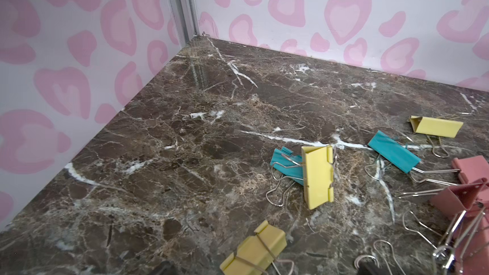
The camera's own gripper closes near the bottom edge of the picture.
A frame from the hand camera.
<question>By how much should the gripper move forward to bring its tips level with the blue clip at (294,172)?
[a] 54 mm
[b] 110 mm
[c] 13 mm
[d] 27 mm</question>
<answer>[b] 110 mm</answer>
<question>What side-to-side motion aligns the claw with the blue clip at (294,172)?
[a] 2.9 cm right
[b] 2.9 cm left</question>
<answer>[a] 2.9 cm right</answer>
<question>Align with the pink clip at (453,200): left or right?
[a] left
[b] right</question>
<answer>[b] right</answer>
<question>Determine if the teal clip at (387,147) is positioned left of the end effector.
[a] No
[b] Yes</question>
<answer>[a] No</answer>
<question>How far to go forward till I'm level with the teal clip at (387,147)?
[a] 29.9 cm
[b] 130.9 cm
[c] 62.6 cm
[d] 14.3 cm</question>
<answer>[d] 14.3 cm</answer>
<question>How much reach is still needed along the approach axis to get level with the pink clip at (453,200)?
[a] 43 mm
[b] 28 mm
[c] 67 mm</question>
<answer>[c] 67 mm</answer>
